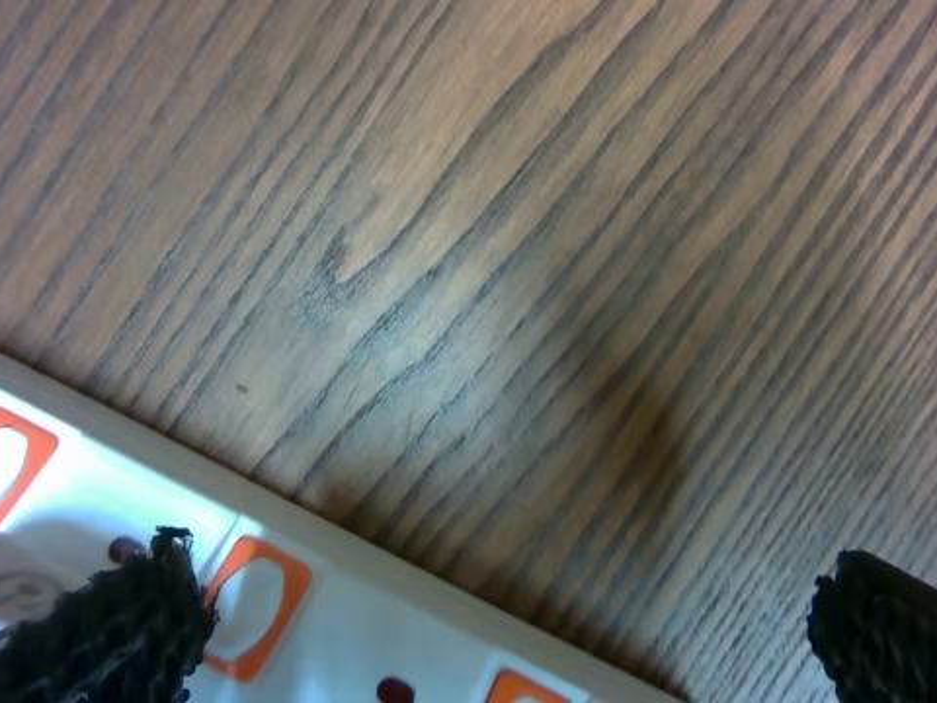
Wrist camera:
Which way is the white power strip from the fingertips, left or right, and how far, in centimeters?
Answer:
Left 9.0 cm.
